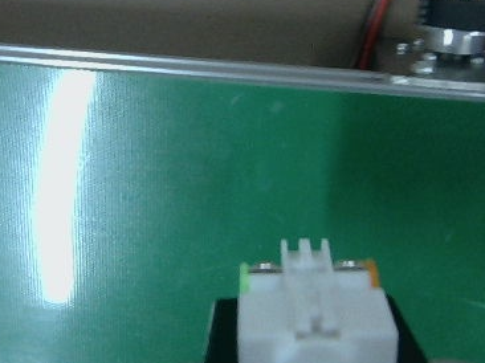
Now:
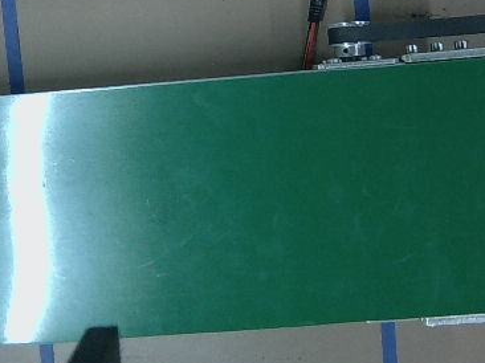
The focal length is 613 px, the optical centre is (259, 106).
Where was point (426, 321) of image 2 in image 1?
out of view
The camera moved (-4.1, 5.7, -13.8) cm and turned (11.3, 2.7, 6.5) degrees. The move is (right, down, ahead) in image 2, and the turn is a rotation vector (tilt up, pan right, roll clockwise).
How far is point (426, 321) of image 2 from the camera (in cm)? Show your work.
Match in image 1: out of view, so can't triangulate
Depth by eye ≈ 37.0 cm
